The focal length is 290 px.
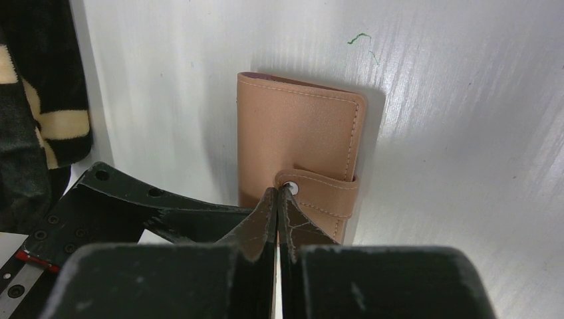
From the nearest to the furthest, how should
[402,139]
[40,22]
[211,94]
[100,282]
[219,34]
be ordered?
[100,282] → [402,139] → [219,34] → [211,94] → [40,22]

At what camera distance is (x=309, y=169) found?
152 mm

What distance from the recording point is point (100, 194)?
0.557 feet

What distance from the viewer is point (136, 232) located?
18.3cm

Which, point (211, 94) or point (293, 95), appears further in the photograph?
point (211, 94)

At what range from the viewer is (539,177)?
10.6 centimetres

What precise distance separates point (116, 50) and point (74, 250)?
190mm

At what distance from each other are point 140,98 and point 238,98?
147mm

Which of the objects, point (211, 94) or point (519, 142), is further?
point (211, 94)

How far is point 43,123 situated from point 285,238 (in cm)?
33.7

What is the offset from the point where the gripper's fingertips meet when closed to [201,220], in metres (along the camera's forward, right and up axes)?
(0.023, -0.046, -0.019)

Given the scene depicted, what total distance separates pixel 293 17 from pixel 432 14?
0.066 metres

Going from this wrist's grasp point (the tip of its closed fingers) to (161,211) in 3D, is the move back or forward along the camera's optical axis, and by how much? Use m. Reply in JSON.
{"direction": "forward", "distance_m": 0.021}

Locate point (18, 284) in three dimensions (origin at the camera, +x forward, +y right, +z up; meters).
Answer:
(0.140, -0.128, -0.061)

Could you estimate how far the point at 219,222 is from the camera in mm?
172

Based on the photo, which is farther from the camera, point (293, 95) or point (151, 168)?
point (151, 168)

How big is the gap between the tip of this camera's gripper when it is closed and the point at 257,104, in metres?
0.048

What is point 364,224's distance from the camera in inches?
6.18

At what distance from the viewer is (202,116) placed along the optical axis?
0.705 ft

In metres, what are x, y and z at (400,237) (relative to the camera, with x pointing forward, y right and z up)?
(0.146, 0.061, -0.039)

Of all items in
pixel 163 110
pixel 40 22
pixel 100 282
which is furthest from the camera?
pixel 40 22

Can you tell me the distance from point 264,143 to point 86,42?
26.1cm

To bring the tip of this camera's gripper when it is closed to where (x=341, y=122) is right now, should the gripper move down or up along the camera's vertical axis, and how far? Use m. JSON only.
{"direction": "up", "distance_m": 0.034}

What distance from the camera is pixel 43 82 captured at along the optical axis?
287mm

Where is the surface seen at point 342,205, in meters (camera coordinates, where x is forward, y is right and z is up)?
(0.149, 0.032, -0.023)

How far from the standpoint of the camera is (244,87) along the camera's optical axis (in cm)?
15.4

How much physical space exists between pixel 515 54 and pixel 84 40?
358 mm
